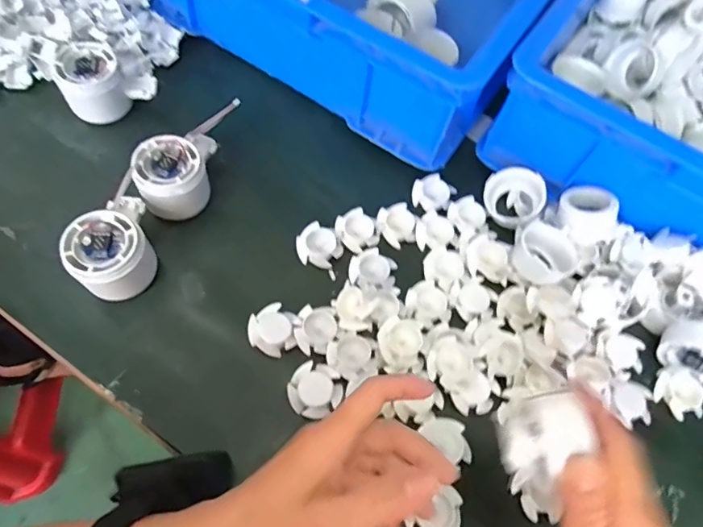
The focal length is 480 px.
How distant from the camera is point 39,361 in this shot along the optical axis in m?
0.82

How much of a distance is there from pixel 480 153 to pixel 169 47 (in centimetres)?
35.1

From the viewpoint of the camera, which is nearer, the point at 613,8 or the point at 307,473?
the point at 307,473

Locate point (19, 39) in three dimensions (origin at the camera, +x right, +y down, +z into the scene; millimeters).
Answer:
(-324, -219, 467)

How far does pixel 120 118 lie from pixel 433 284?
351mm

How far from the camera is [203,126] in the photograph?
429mm

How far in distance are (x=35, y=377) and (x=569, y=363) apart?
86.0cm

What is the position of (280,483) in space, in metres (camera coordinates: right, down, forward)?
(-0.035, 0.109, 0.237)

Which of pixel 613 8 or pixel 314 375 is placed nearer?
pixel 314 375

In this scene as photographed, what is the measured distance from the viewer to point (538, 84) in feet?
1.29

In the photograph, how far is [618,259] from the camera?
0.44 meters

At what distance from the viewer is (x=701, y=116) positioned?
48.9 centimetres

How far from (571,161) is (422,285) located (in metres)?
0.18

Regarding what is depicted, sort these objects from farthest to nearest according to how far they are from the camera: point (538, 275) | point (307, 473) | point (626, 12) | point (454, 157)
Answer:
point (626, 12)
point (454, 157)
point (538, 275)
point (307, 473)

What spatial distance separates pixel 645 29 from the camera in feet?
1.68

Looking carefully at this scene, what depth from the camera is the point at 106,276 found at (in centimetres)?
35.1

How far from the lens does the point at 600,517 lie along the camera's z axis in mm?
226

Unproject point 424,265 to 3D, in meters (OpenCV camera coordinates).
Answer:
(0.066, 0.002, 0.431)

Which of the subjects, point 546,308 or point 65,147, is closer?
point 546,308

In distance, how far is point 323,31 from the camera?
1.411 feet

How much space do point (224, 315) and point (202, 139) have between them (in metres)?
0.16

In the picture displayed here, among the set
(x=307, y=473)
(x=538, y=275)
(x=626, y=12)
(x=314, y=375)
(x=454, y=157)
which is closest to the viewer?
(x=307, y=473)

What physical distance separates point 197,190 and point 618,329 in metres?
0.38
